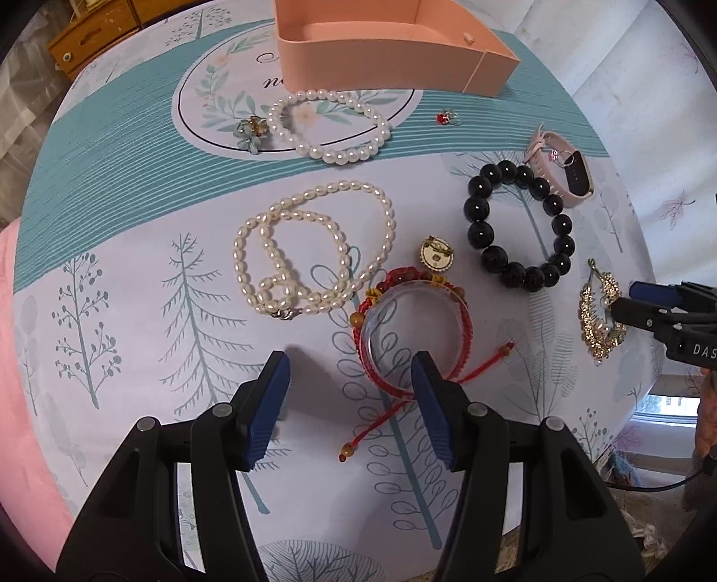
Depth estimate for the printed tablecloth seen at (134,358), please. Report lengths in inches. Depth: 4.6 inches.
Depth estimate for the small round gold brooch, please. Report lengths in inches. Depth: 5.5 inches.
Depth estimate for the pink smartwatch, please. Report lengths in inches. Depth: 6.5 inches.
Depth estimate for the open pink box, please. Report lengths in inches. Depth: 5.5 inches.
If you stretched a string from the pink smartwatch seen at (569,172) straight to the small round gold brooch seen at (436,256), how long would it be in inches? Around 6.4 inches, point to point.
